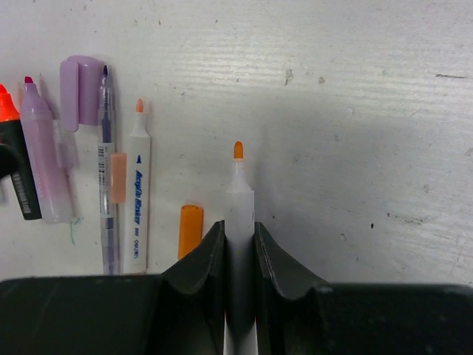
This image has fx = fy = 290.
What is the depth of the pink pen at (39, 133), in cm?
19.9
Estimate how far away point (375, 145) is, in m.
0.123
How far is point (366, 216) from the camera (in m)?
0.129
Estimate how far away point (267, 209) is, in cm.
14.8
